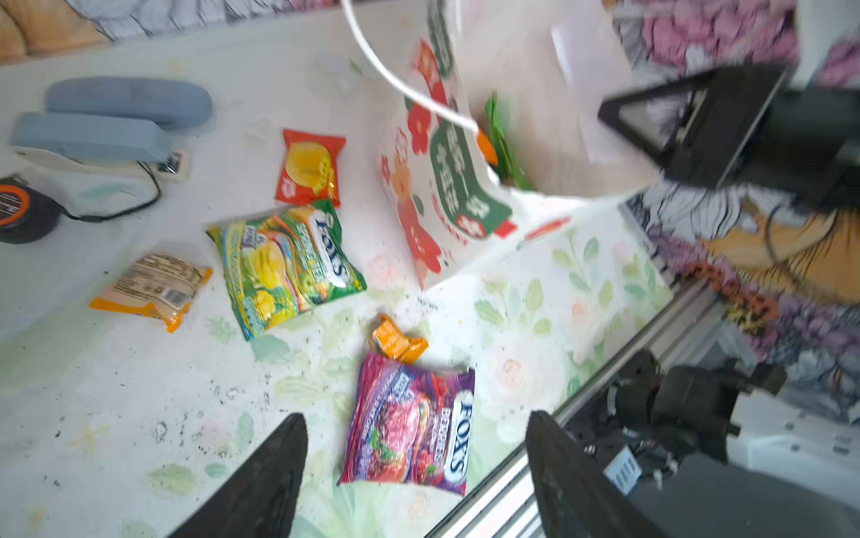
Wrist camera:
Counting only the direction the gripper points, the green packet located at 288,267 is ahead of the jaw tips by 10.1 in.
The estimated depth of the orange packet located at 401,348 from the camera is 15.1 in.
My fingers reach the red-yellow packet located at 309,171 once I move 5.7 in left, 0.1 in up and 14.1 in forward.
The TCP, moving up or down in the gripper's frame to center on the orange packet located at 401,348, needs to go 7.0 in down.
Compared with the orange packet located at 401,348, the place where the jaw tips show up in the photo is lower.
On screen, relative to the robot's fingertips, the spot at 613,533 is lower.
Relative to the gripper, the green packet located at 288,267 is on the left.
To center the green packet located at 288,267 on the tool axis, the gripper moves 6.0 in left and 3.2 in down.
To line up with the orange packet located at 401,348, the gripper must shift left.
